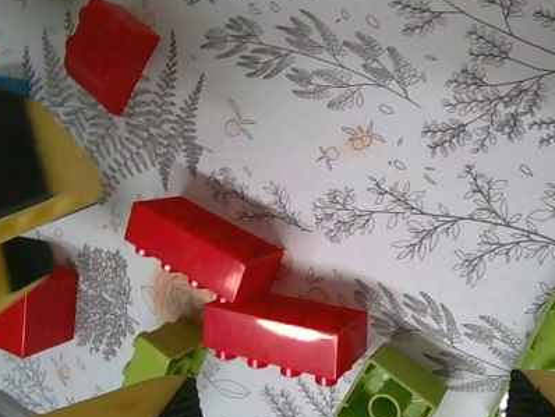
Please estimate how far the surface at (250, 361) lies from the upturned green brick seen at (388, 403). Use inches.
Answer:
2.4 in
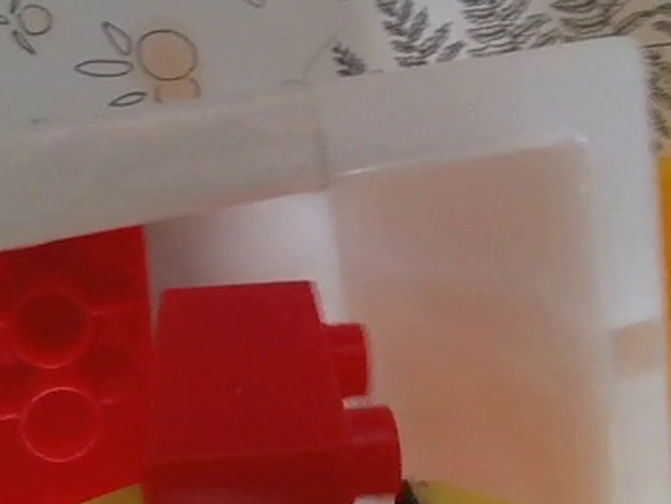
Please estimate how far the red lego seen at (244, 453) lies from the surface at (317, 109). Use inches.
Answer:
1.3 in
